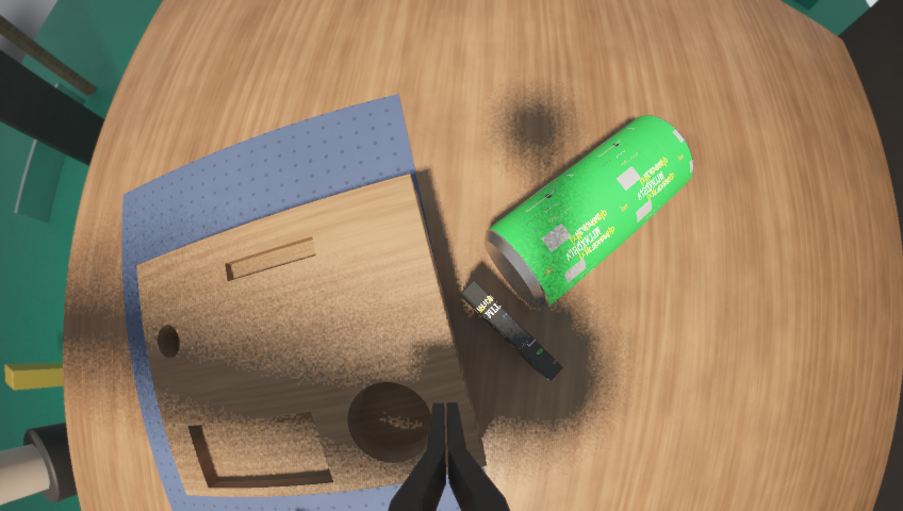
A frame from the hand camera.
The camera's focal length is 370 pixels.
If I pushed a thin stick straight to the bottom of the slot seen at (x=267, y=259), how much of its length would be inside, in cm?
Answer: Approximately 0.6 cm
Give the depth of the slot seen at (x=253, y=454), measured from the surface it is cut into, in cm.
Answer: Approximately 1.2 cm
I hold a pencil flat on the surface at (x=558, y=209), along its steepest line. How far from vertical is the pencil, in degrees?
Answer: Approximately 67°
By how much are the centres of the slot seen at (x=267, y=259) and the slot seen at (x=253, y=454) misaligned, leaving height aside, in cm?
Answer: Approximately 11.1 cm
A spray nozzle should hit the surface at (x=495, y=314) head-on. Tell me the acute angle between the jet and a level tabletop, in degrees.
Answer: Approximately 89°
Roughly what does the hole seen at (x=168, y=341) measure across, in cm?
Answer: Approximately 2.1 cm
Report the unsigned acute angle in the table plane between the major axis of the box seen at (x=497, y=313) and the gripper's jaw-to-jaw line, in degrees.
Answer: Approximately 47°
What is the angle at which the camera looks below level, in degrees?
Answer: Approximately 81°
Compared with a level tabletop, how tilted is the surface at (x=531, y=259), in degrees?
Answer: Approximately 2°
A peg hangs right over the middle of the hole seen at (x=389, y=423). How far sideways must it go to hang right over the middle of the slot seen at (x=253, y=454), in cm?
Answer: Approximately 8.5 cm
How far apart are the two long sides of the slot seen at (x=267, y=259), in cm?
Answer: Approximately 1.1 cm
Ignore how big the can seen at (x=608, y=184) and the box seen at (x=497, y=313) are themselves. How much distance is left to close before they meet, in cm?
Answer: Approximately 1.3 cm
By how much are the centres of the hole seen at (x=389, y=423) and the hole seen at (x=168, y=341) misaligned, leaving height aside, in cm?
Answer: Approximately 14.6 cm
